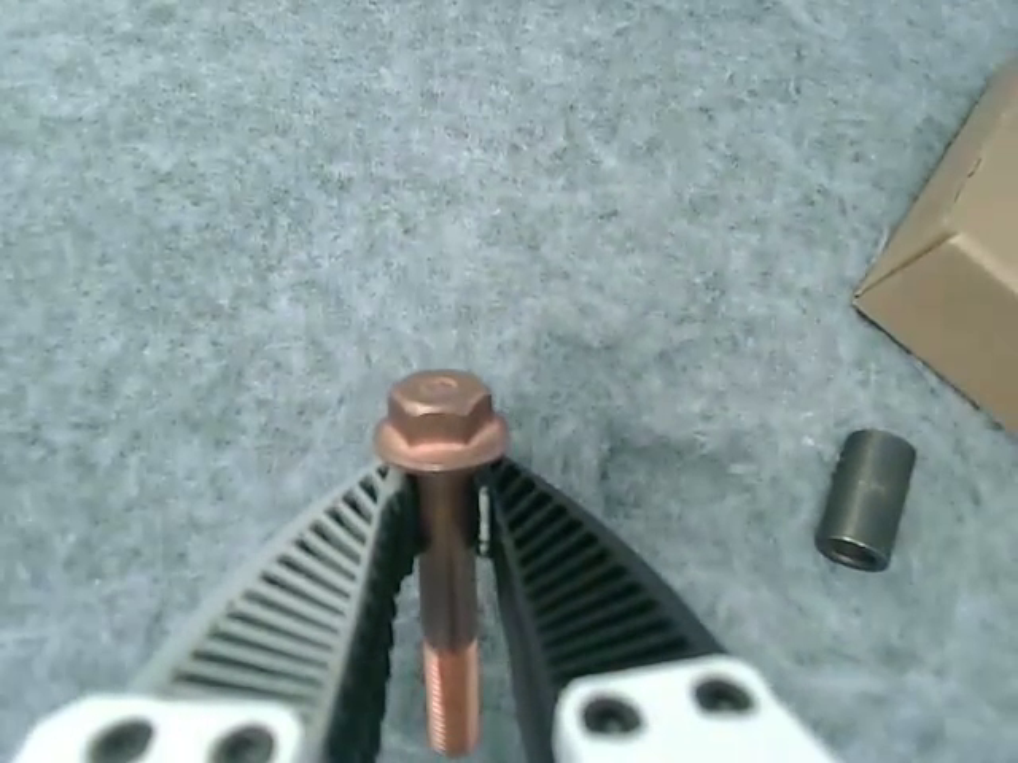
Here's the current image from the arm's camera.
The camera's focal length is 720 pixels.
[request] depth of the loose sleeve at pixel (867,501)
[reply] 18.8 centimeters
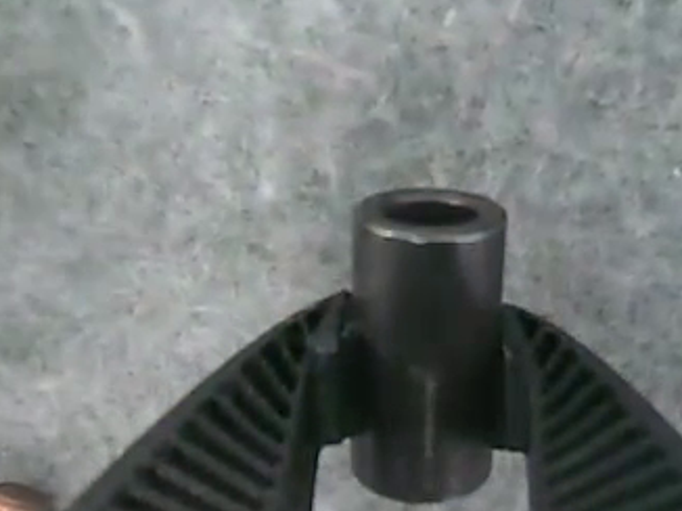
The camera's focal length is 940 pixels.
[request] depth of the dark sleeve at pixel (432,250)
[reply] 11.3 centimeters
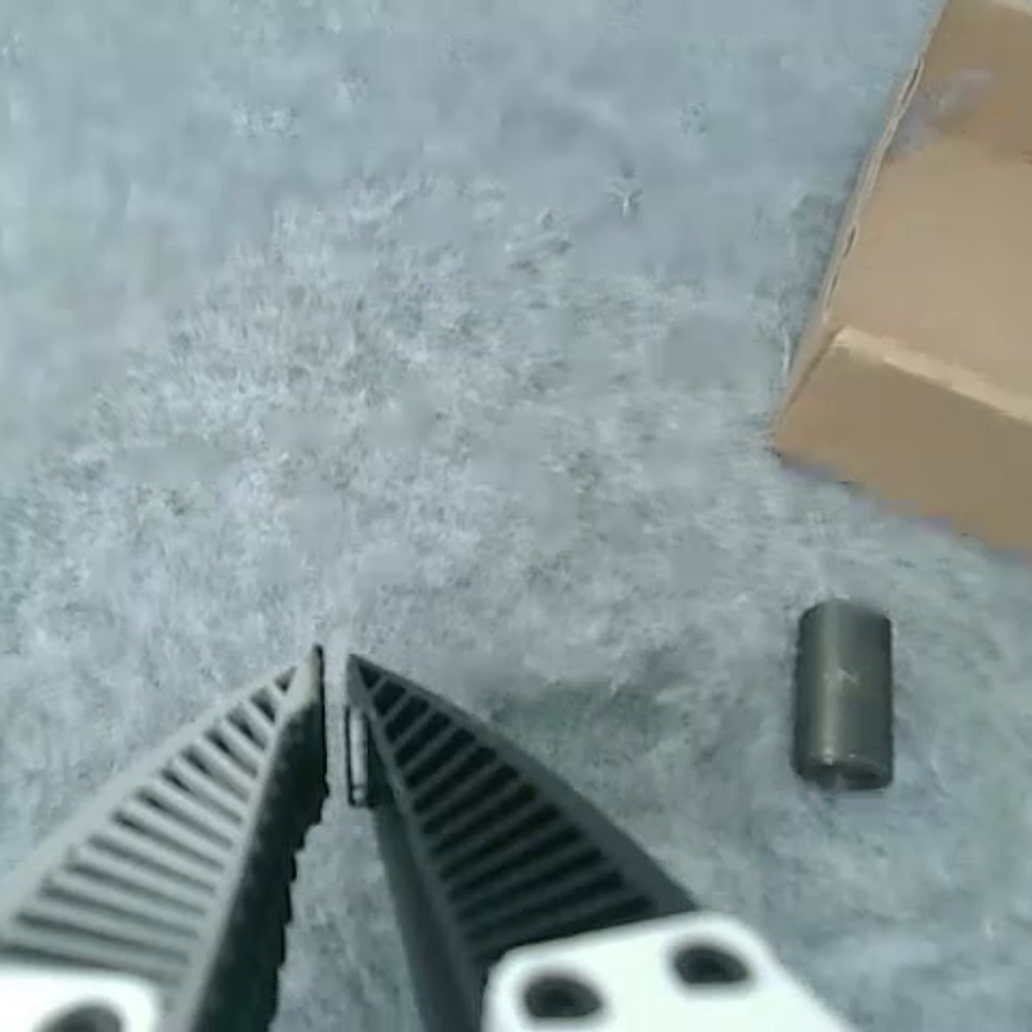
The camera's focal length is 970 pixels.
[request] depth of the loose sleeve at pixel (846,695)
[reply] 18.8 centimeters
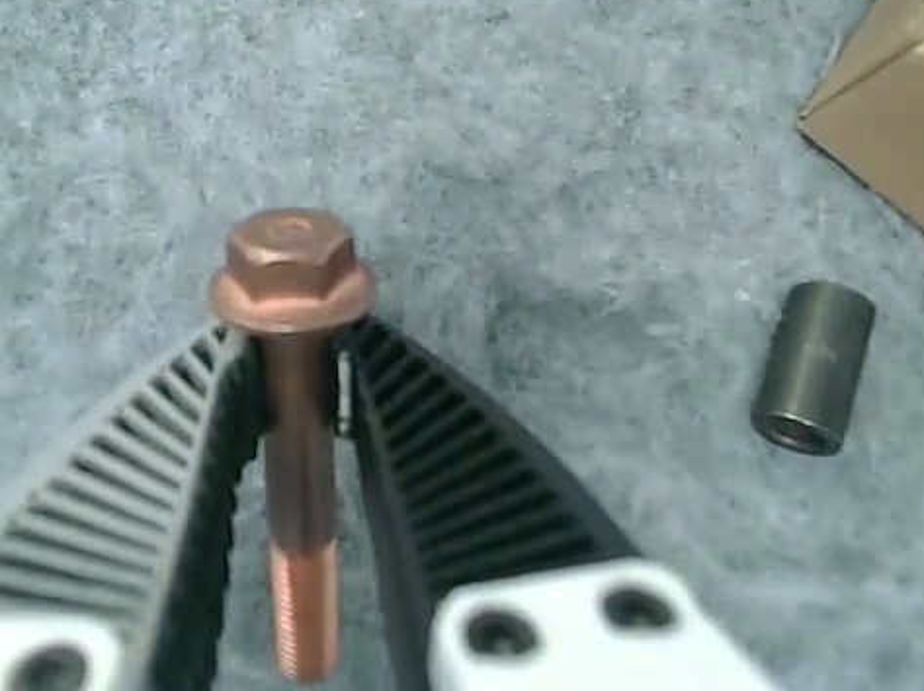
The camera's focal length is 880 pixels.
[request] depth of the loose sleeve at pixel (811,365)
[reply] 18.9 centimeters
